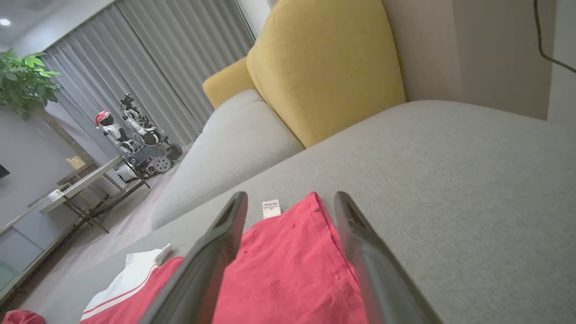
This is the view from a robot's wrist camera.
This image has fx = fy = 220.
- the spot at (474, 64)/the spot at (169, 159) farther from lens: the spot at (169, 159)
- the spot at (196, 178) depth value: 29.9 inches
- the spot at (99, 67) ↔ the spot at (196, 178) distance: 146.7 inches
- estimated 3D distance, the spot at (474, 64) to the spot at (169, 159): 120.6 inches
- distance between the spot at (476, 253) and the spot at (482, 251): 0.2 inches
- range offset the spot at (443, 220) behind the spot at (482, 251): 1.4 inches
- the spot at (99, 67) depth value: 121.4 inches
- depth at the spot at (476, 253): 7.4 inches
